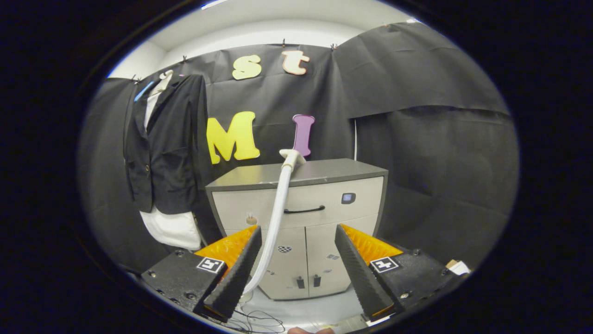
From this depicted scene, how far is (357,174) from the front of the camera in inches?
15.41

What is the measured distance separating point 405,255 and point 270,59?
3.905 feet

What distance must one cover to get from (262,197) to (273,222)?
0.09 metres

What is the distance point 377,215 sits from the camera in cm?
44.2

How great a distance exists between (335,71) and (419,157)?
0.86m

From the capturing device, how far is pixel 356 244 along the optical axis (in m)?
0.10

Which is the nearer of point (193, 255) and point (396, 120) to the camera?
point (193, 255)

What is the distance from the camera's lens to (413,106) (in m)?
0.45

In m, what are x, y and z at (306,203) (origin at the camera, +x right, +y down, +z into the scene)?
(0.015, 0.107, 0.395)

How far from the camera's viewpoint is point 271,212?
0.39m

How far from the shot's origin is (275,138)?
2.877ft

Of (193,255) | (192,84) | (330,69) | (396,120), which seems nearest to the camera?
(193,255)

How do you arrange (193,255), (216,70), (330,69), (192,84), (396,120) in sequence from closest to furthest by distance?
(193,255), (192,84), (396,120), (216,70), (330,69)

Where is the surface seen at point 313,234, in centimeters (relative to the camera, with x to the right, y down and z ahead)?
(4.1, 22.9, 42.1)

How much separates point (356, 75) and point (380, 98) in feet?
0.85

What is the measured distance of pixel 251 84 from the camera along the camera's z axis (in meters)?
0.75

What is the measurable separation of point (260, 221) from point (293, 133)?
2.207 feet

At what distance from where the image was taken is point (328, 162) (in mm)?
640

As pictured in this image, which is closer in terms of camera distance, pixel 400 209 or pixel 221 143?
pixel 400 209

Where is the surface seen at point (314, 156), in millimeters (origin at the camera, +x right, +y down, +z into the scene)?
(94, -102, 994)

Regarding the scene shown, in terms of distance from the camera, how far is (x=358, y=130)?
2.926 ft

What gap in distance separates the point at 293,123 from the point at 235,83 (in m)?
0.50

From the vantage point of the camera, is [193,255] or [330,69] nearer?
[193,255]
